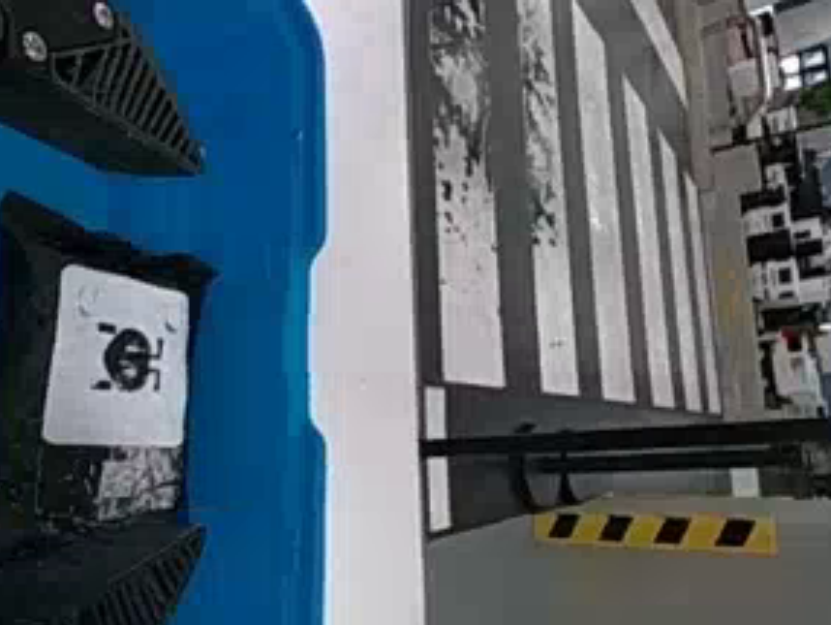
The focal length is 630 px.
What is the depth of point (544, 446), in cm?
151.7
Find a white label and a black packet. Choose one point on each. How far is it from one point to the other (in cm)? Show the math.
White label: pixel (114, 396), depth ≈ 24.8 cm
Black packet: pixel (97, 300), depth ≈ 24.3 cm
Difference across the image ≈ 3.8 cm
Depth difference = 24.8 - 24.3 = 0.5 cm
Straight-line distance = √(difference across the image² + depth difference²) = √(3.8² + 0.5²) = 3.8 cm
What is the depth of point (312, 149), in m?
0.295
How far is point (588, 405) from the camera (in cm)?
297.8
